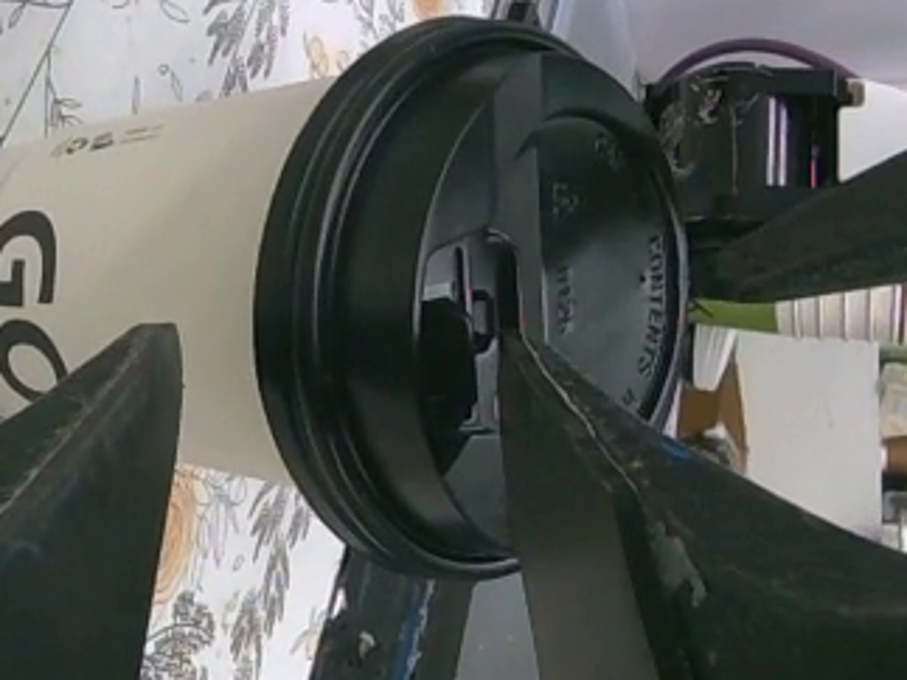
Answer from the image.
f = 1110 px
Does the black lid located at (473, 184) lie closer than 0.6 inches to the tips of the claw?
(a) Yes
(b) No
(b) No
